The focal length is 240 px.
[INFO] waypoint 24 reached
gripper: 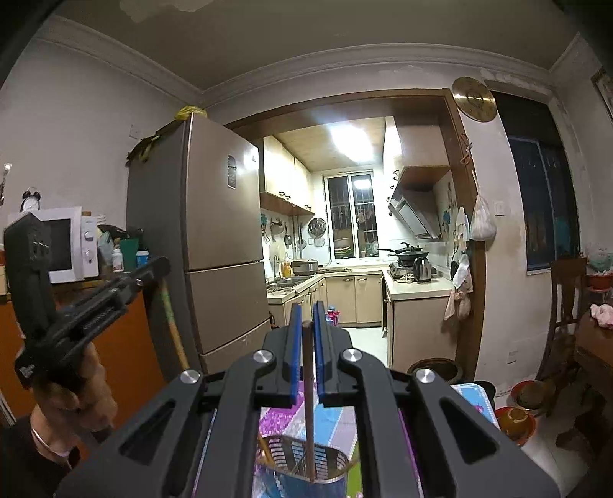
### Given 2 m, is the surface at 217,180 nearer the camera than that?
Yes

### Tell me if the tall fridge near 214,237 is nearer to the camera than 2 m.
Yes

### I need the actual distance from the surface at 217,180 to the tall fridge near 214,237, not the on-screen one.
Approximately 0.270 m

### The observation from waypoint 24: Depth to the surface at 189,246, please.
Approximately 0.829 m

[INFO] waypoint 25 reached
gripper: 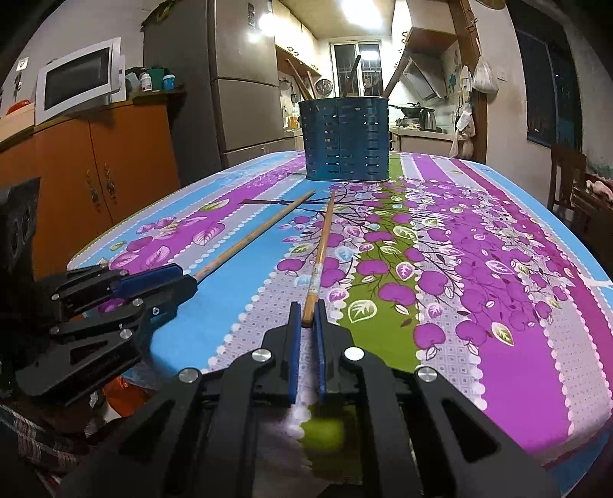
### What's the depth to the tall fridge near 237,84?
Approximately 0.847 m

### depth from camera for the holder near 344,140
Approximately 0.336 m

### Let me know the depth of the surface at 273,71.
Approximately 1.072 m

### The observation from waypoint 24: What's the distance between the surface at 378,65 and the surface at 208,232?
Approximately 1.540 m

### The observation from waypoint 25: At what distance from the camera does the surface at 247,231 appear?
Approximately 0.237 m

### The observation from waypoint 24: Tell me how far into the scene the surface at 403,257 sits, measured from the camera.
Approximately 2.071 m

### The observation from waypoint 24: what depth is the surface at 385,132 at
Approximately 2.148 m

